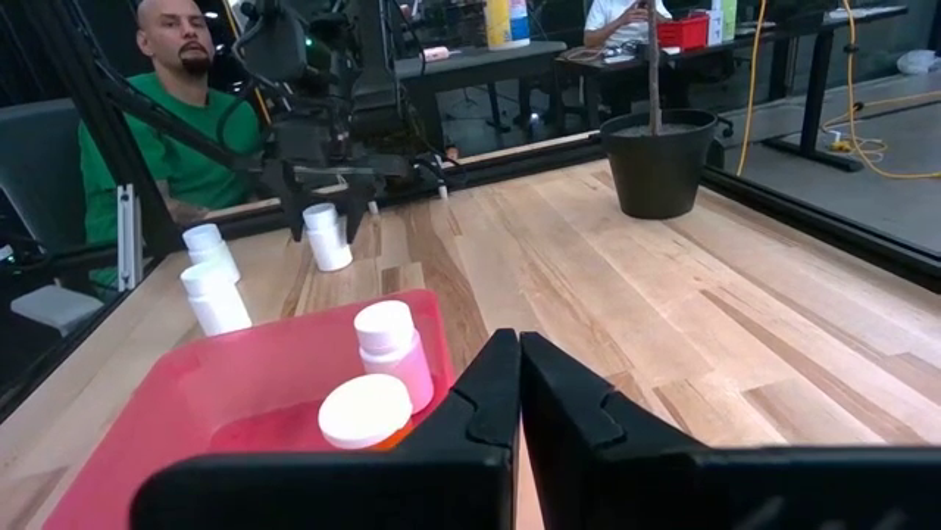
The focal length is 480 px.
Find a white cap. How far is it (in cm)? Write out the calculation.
Location: (363, 414)
Opposite edges: (322, 432), (406, 390)
Apparent span = √((406 - 322)² + (432 - 390)²) = 94 px
Real span ≈ 4.5 cm
Distance from the camera = focal length · real span / apparent span = 480 · 4.5 / 94 = 23.0 cm
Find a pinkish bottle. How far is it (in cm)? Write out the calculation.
Location: (387, 333)
Opposite edges: (364, 368), (422, 349)
Apparent span = √((422 - 364)² + (368 - 349)²) = 61 px
Real span ≈ 3.9 cm
Distance from the camera = focal length · real span / apparent span = 480 · 3.9 / 61 = 30.7 cm
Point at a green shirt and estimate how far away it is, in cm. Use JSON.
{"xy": [208, 186], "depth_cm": 132.8}
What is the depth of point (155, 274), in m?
0.65
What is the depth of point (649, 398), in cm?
30.4
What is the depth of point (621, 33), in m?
3.31
